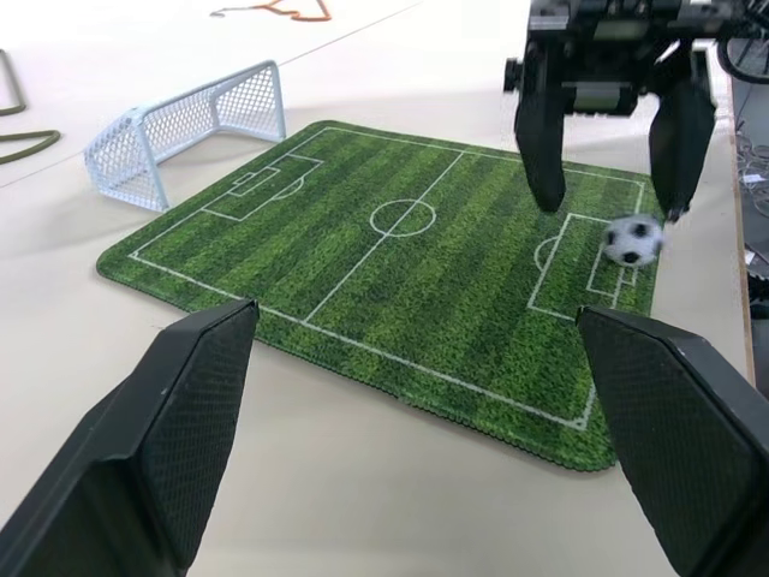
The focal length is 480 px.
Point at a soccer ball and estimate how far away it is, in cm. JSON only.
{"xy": [633, 237], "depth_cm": 20.4}
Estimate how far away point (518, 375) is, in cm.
16.3
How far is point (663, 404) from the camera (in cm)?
7.3
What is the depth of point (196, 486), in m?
0.07
